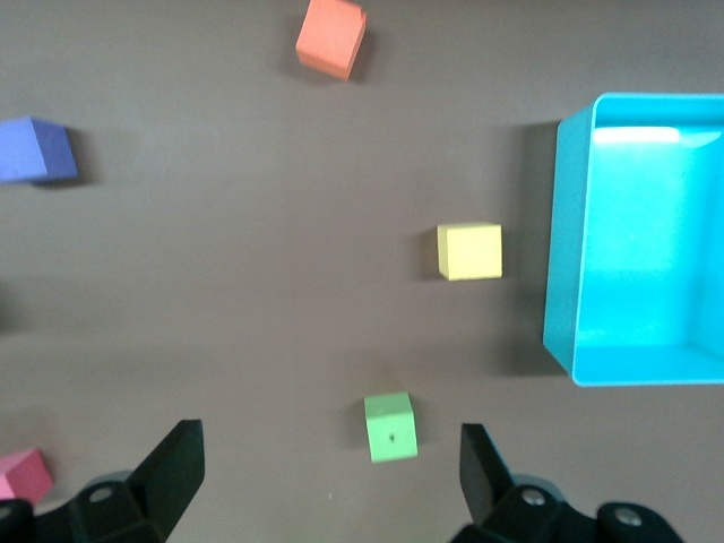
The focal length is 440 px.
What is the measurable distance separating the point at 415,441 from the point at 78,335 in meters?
0.47

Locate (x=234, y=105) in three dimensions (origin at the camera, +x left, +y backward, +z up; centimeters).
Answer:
(15.9, -53.3, 20.5)

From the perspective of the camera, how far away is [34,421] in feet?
1.96

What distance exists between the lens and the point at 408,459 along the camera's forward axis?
2.060 ft

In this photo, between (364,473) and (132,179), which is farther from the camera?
(364,473)

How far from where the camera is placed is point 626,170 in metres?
0.56

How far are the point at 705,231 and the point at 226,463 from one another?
729 millimetres

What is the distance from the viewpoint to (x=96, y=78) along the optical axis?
1.713 ft

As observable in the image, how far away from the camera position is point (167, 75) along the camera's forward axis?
0.52 m

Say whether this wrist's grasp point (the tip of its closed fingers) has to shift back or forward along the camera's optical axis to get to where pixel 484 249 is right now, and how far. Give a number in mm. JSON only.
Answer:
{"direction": "forward", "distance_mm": 344}

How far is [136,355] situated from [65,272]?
14.1 centimetres

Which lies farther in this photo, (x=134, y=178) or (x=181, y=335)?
(x=181, y=335)

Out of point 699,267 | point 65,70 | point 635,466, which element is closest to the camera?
point 65,70

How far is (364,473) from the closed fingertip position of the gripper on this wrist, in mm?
519

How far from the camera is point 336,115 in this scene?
53.9cm

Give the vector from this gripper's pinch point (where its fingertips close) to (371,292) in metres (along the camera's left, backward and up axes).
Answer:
(-0.020, -0.417, 0.034)

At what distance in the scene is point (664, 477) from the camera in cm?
64.8

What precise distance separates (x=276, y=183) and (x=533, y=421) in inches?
19.08

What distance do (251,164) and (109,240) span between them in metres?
0.21

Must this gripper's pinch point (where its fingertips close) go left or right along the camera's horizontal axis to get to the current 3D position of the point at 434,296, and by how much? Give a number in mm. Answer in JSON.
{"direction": "right", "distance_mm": 104}

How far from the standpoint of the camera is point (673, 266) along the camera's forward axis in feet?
1.93

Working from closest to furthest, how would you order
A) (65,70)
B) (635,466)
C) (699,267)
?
(65,70) → (699,267) → (635,466)

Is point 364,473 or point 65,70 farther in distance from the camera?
point 364,473

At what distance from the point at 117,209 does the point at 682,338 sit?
2.554 ft

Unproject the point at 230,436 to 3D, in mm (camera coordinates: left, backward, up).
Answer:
(189, -612, -229)

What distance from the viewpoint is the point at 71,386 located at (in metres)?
0.59

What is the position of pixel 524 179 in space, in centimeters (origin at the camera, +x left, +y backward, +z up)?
(-20.5, -56.1, 12.1)
